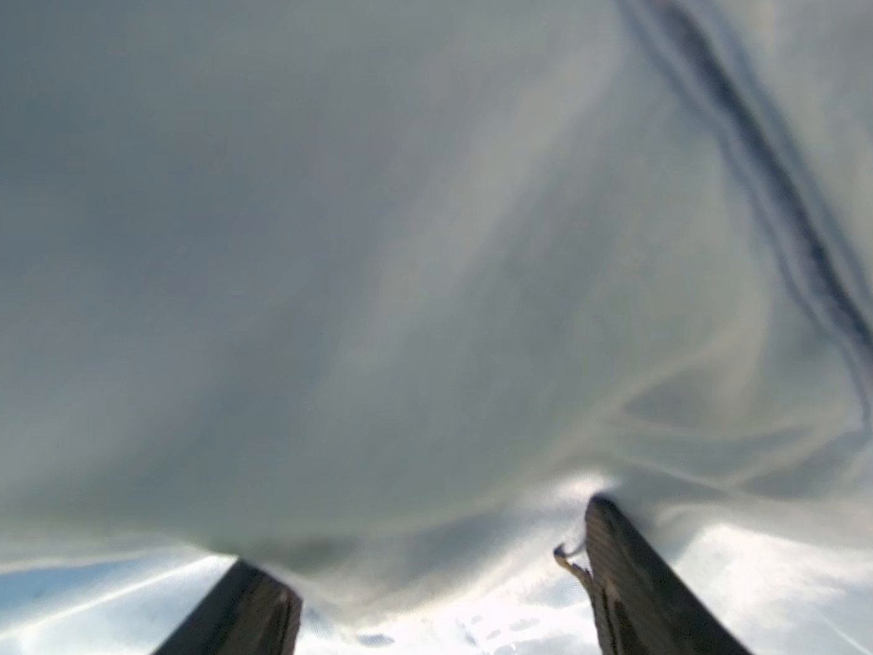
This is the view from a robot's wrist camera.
**Question:** What lateral and vertical jog brings the TCP onto the line toward the fabric at (x=175, y=149)? Roughly is fine.
**Answer:** About 2 inches left and 3 inches up.

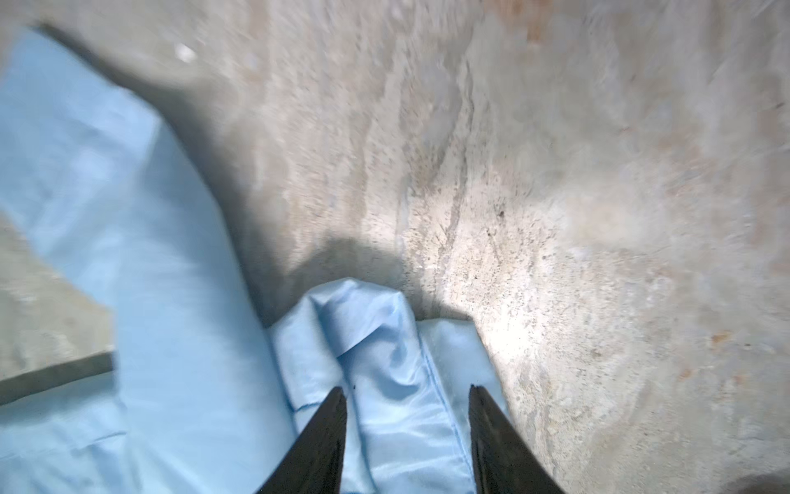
**Question:** What lateral and vertical jog brings the TCP onto the line toward the blue cloth at (x=190, y=420)? Roughly is fine.
**Answer:** About 4 inches left and 2 inches down.

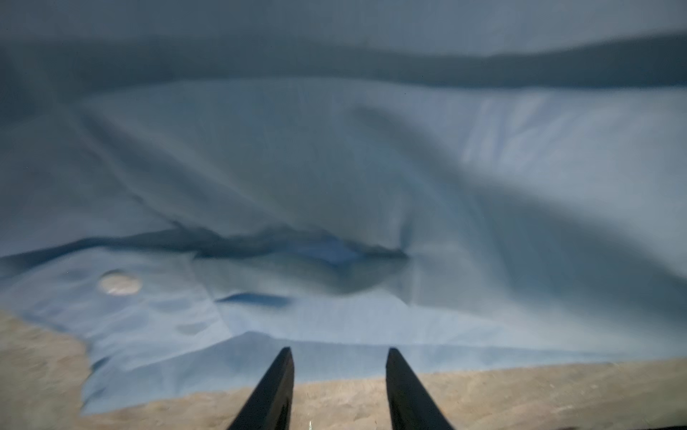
**Question:** What lateral and vertical jog brings the TCP onto the line toward the pale button at (x=118, y=284)? Roughly is fine.
**Answer:** About 4 inches left and 0 inches up.

